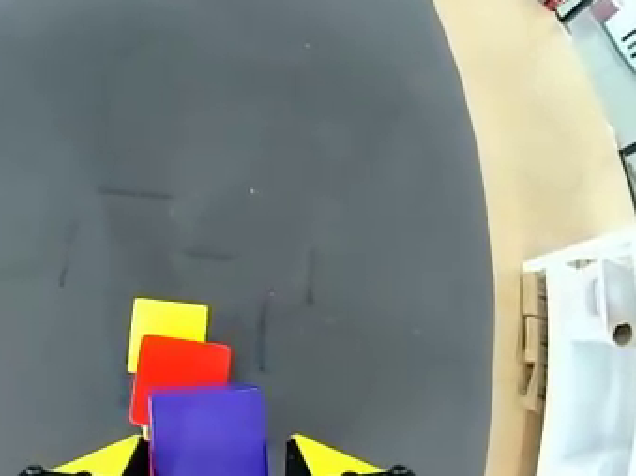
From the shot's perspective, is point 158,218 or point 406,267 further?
point 406,267

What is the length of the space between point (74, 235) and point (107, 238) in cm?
2.3

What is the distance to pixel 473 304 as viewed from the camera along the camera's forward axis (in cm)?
31.5

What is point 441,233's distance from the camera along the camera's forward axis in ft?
1.061

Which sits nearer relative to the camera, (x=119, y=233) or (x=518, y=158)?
(x=119, y=233)

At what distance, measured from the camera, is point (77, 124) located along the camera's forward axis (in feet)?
0.786

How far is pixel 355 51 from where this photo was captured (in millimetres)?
357

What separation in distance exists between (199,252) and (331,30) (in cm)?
26.0

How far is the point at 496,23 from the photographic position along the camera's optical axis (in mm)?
1947

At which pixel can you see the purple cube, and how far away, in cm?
[211,445], 8.4 cm

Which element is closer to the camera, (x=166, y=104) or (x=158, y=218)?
(x=158, y=218)

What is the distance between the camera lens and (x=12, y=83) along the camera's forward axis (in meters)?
0.229

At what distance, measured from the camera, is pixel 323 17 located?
35.9cm

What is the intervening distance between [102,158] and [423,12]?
41.5 cm

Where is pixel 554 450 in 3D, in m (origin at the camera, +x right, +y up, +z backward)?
(0.867, -0.664, -1.049)

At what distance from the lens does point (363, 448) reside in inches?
9.63

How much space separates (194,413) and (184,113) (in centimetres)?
23.9

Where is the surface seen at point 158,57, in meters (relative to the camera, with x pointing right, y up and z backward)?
(-0.119, 0.152, -0.280)
